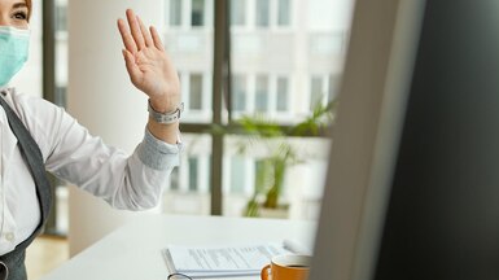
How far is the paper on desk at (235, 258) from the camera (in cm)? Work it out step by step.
Edge pixels: (162, 256), (293, 253)
Actual size: about 29.4 cm
Size in pixels = sqrt((293 - 162)^2 + (256 - 253)^2) = 131 px
Focal length: about 670 px
Depth = focal length * actual size / size in pixels = 670 * 29.4 / 131 = 150.4 cm
